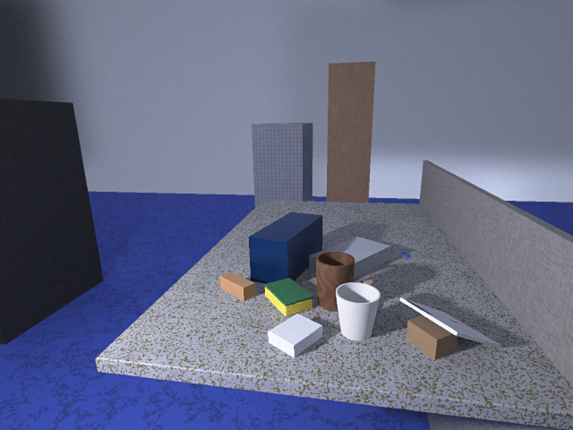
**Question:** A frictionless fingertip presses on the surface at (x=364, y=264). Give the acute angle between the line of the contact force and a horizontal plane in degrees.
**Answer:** 1

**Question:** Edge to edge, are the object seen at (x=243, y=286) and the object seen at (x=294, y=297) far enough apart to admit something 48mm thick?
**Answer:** no

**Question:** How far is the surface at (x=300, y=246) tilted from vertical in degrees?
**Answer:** 0

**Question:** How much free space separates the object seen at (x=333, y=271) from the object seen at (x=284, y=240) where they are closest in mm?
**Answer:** 83

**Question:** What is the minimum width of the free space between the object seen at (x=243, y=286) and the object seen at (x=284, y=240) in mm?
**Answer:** 43

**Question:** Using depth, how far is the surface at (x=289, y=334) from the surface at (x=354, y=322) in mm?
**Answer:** 119

